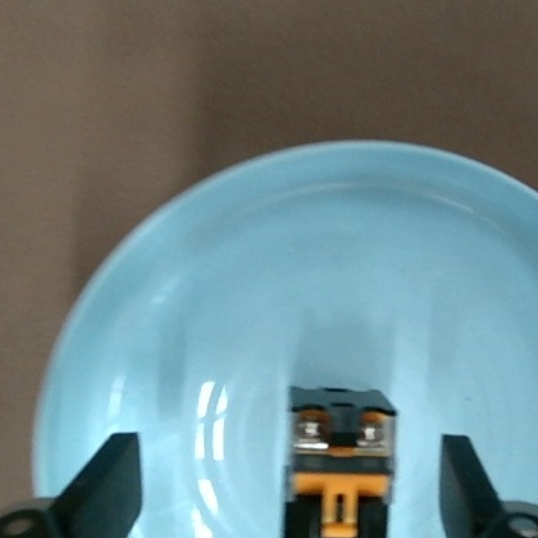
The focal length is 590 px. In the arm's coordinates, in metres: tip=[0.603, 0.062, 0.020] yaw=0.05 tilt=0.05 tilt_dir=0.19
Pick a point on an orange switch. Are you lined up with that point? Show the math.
Orange switch: at (339, 491)
Where the gripper would land: (290, 475)
Error right in the picture ≈ 0.013 m
Error up in the picture ≈ 0.001 m
Picture right, in the arm's axes = (cos(yaw), sin(yaw)) = (cos(0.05), sin(0.05)) = (0.999, 0.050)
Picture up, in the arm's axes = (-sin(yaw), cos(yaw)) = (-0.050, 0.999)
Move = error right × picture right + error up × picture up = 0.013 × (0.999, 0.050) + 0.001 × (-0.050, 0.999) = (0.013, 0.002) m
Goal = tip + move = (0.603, 0.062) + (0.013, 0.002) = (0.616, 0.064) m
Distance to move = √(0.013² + 0.002²) = 0.013 m
Lined up (within 0.02 m)? 0.013 < 0.02, so yes
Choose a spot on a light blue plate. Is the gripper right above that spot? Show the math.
Light blue plate: at (491, 308)
Where the gripper would land: (290, 475)
Error right in the picture ≈ 0.063 m
Error up in the picture ≈ 0.042 m
Picture right, in the arm's axes = (cos(yaw), sin(yaw)) = (cos(0.05), sin(0.05)) = (0.999, 0.050)
Picture up, in the arm's axes = (-sin(yaw), cos(yaw)) = (-0.050, 0.999)
Move = error right × picture right + error up × picture up = 0.063 × (0.999, 0.050) + 0.042 × (-0.050, 0.999) = (0.061, 0.045) m
Goal = tip + move = (0.603, 0.062) + (0.061, 0.045) = (0.664, 0.107) m
Distance to move = √(0.061² + 0.045²) = 0.076 m
Lined up (within 0.02 m)? 0.076 ≥ 0.02, so no
